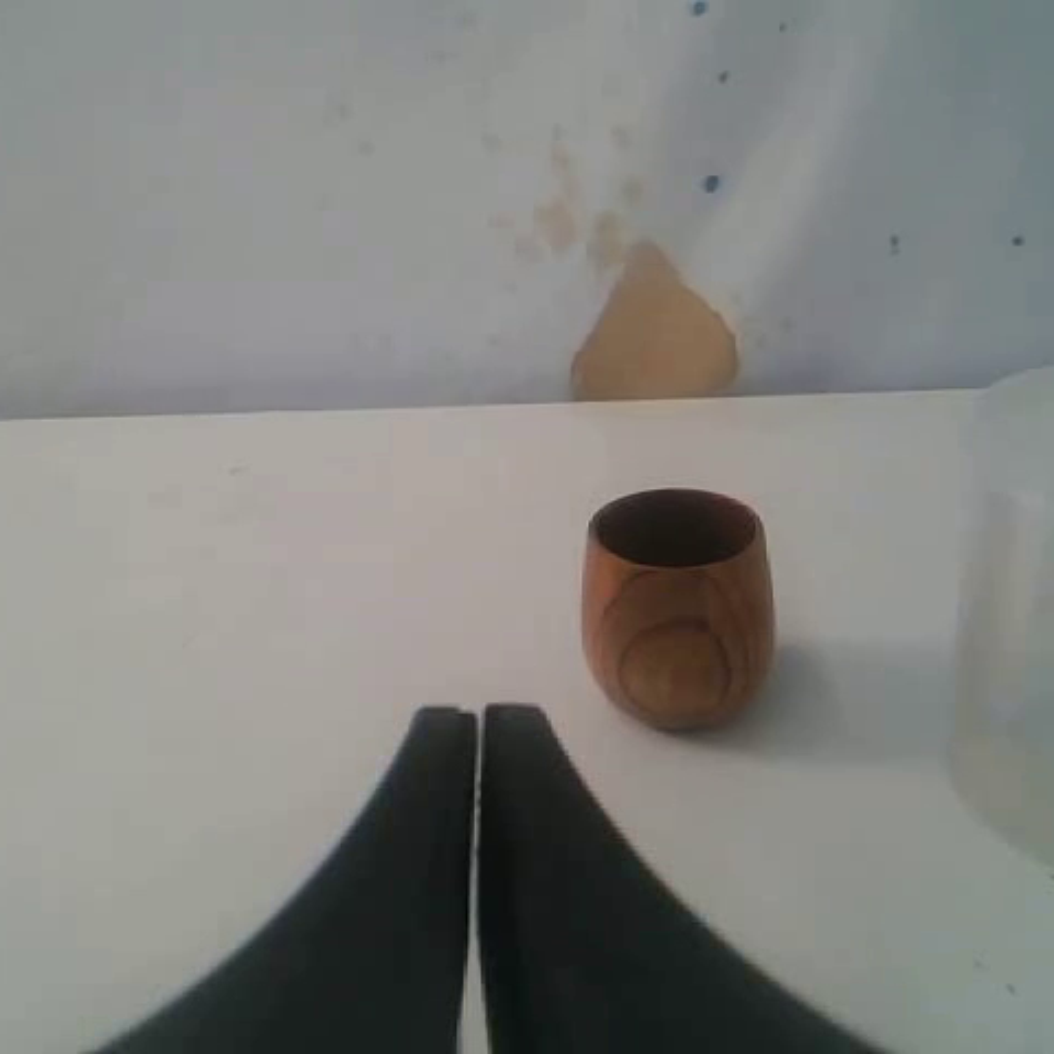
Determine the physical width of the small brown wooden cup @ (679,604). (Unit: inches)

2.8 in

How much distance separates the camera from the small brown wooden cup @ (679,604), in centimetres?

38.8 cm

